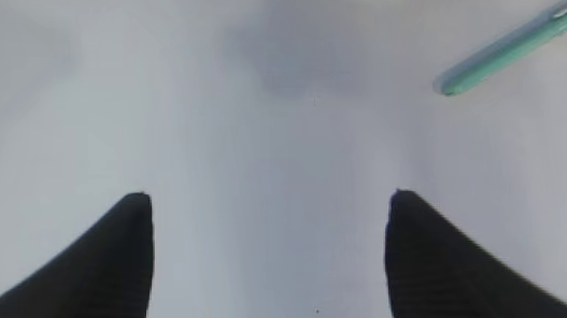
How far does the camera sit from the pen, in inches? Number only.
13.4

Give the lateral move that would center the gripper on the pen. Measure in inches. Number only. Use signs: + is left.
-7.5

